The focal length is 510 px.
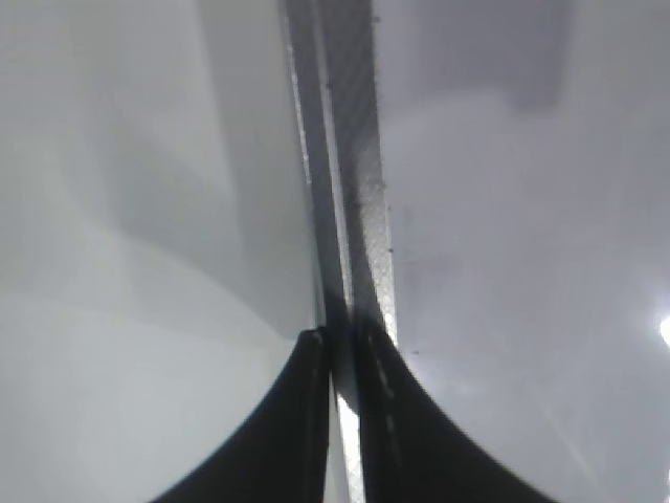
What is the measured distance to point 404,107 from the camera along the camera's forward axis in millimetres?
124

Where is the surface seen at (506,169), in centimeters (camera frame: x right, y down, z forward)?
(4.4, -1.7, 13.4)

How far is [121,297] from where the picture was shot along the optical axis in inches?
5.16

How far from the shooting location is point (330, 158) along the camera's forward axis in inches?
4.84

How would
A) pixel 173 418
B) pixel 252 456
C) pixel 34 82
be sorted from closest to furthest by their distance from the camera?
1. pixel 252 456
2. pixel 34 82
3. pixel 173 418

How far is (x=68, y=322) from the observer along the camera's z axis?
13.2 cm

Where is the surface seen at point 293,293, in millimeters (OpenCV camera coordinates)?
(-11, 16, 136)

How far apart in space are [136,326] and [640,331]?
0.149m

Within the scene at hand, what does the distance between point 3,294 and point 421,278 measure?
0.350 ft

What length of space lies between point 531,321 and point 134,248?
0.371 ft

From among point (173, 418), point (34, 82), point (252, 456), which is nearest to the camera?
point (252, 456)

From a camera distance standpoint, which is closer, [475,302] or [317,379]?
[317,379]

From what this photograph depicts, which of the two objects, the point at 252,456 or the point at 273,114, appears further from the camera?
the point at 273,114

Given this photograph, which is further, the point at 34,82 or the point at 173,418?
the point at 173,418

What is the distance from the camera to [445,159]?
131mm

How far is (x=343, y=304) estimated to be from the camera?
132mm

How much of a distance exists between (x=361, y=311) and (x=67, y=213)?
75mm

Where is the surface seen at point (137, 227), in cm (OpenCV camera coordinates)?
(-4.8, -0.2, 12.5)

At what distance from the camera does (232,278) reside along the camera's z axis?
13.3 cm

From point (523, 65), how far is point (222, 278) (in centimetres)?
9.1

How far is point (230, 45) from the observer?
0.365 feet

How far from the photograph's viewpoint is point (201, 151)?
0.392ft

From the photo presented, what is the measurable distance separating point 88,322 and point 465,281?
10.1 centimetres

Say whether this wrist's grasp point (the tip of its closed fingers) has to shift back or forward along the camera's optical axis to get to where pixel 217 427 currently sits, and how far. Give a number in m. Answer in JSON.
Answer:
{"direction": "forward", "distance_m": 0.030}

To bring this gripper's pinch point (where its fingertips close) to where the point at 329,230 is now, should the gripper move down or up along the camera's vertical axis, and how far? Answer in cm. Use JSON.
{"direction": "up", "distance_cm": 3.6}

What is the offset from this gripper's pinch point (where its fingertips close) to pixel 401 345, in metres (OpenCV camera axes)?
(0.017, -0.003, 0.030)

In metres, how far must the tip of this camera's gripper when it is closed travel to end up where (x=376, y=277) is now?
0.029
